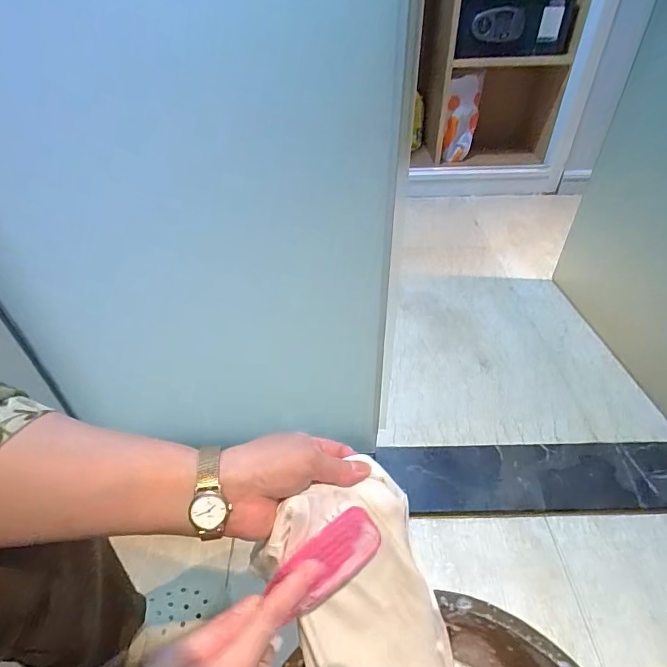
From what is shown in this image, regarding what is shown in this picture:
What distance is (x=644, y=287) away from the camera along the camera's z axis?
1.32 metres

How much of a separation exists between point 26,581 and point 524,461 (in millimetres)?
843

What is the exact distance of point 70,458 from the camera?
0.906 feet

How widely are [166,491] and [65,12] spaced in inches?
14.19

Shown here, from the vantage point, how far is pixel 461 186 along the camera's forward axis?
5.558ft

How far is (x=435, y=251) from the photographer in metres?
1.45

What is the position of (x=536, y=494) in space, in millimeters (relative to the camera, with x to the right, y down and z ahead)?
(394, 312, 834)

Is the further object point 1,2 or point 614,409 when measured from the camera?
point 614,409

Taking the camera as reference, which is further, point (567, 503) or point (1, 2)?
point (567, 503)

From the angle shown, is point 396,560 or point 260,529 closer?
point 260,529

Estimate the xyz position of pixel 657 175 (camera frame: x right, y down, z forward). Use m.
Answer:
(0.863, -0.422, 1.144)

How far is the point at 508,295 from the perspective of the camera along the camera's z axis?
1.28 m

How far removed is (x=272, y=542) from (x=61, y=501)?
0.458 ft

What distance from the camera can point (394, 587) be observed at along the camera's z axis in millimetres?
354

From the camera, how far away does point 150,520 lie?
0.28 m

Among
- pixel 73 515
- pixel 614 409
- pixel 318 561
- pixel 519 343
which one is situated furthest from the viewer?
pixel 519 343

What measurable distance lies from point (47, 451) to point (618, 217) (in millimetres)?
1499

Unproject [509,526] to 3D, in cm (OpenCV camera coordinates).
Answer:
(32.8, 36.0, 80.0)

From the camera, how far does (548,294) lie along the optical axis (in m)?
1.29

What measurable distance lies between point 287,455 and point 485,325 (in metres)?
1.00

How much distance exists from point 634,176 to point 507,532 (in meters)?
1.02

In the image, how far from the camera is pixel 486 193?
5.576 ft

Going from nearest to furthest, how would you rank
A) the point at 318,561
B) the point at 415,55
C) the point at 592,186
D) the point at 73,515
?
the point at 73,515, the point at 318,561, the point at 415,55, the point at 592,186
